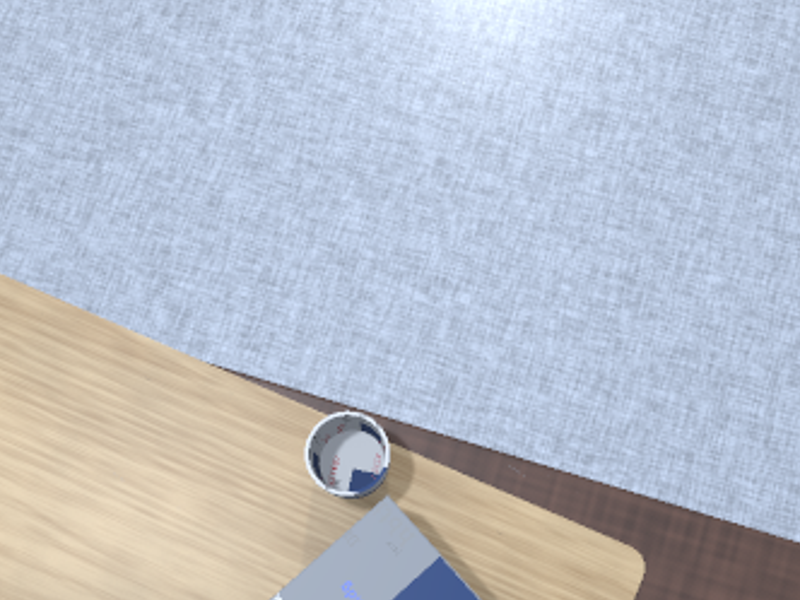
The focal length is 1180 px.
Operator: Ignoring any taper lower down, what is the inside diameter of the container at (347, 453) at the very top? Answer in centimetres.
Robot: 4
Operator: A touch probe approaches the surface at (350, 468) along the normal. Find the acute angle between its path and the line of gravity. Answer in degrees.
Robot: 0
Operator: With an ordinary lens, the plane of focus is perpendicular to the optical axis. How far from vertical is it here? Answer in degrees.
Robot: 73
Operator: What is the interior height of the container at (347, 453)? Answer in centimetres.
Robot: 3
